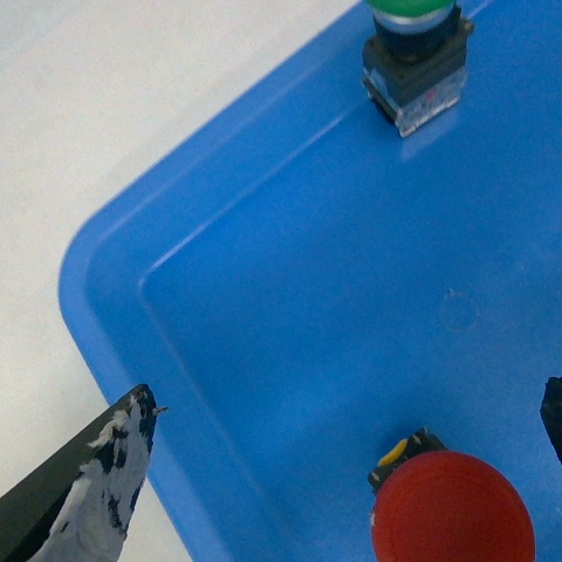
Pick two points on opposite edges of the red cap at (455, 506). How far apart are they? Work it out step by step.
Physical size ≈ 3.5 cm
Opposite edges: (375, 506), (523, 506)
Size in pixels = 523 − 375 = 148 px
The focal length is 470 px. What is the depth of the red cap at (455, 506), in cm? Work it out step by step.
Distance = focal length × physical size ÷ size in pixels = 470 × 3.5 ÷ 148 = 11.1 cm
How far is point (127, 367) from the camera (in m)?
0.191
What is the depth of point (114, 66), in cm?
26.1
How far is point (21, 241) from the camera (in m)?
0.246
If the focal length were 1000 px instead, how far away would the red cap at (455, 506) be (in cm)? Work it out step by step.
Distance = focal length × physical size ÷ size in pixels = 1000 × 3.5 ÷ 148 = 23.6 cm
